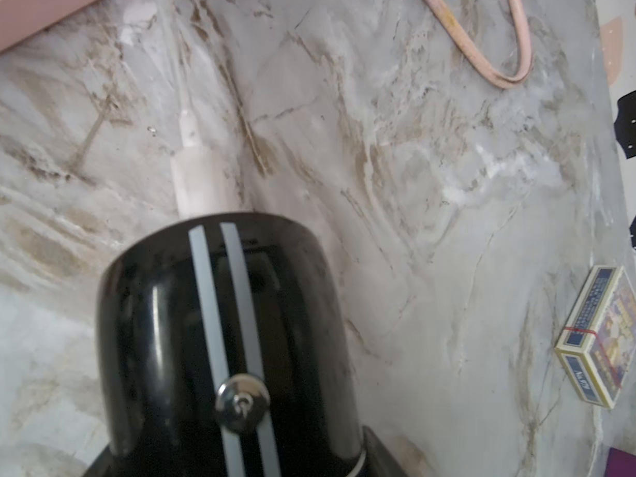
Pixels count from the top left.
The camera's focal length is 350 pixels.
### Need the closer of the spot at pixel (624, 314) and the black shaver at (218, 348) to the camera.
black shaver at (218, 348)

